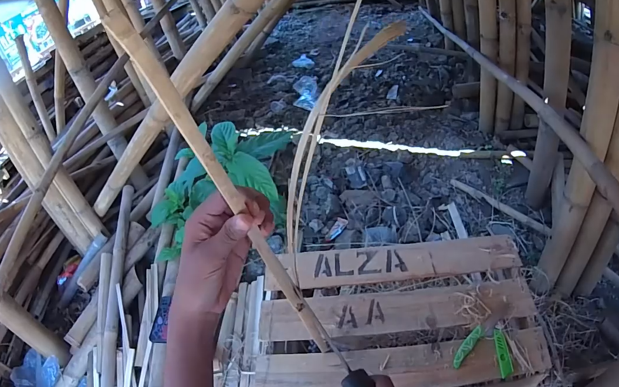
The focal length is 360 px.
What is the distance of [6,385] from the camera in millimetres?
937

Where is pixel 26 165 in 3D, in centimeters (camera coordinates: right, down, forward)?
(-105.6, -15.2, 105.3)

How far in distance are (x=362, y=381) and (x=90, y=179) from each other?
5.529ft

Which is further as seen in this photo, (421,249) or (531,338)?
(421,249)

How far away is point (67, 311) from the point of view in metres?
1.250

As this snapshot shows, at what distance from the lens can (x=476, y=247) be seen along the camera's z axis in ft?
2.484

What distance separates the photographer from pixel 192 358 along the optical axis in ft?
1.021

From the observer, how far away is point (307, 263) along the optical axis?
0.784 metres

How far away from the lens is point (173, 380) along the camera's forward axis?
306 mm

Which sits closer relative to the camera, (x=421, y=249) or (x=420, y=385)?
(x=420, y=385)

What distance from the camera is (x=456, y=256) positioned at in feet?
2.486

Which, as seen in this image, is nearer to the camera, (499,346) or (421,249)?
(499,346)

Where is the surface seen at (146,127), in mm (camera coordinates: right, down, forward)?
(-457, -202, 948)

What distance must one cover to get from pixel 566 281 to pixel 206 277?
1182mm

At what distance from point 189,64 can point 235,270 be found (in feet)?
2.049

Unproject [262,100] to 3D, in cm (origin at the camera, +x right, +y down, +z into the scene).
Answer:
(-29.1, -60.4, 227.2)

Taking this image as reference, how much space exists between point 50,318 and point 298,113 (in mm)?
1694

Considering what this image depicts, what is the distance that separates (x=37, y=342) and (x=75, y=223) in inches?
20.58

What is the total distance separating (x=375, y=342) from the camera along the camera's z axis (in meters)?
0.954

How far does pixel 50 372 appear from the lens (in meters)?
0.918

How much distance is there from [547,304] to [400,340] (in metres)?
0.537
